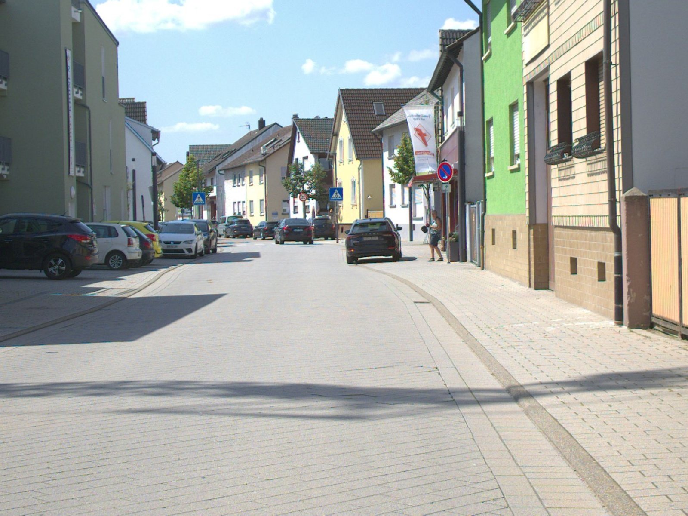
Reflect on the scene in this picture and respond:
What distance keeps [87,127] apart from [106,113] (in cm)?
442

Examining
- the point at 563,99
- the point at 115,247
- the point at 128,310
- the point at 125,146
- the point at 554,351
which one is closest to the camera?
the point at 554,351

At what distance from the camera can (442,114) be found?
57654mm

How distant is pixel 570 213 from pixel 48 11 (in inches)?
1339

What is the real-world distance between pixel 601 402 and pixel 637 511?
13.7ft

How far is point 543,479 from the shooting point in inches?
327

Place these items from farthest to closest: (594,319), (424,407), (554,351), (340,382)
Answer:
(594,319)
(554,351)
(340,382)
(424,407)

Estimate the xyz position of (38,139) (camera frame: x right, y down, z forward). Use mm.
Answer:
(-11197, -4297, 53770)

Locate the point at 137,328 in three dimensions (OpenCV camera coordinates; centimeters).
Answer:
(-289, 98, 2055)

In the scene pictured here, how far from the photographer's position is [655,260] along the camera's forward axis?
17.9 m

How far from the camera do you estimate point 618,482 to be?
8.04 m

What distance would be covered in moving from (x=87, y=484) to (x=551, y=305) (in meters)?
15.7

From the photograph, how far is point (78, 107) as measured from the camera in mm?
53793

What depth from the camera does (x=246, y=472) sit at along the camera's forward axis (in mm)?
8500

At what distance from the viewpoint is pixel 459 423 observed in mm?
10599

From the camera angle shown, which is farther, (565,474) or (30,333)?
(30,333)

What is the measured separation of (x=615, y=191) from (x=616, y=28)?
7.05 ft

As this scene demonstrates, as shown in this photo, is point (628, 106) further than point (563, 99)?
No

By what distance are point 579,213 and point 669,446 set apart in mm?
14227

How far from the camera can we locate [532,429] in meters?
10.4

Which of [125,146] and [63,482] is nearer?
[63,482]

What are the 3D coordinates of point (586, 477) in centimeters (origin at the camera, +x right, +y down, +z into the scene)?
(137, 123, 836)

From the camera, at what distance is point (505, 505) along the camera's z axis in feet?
24.8
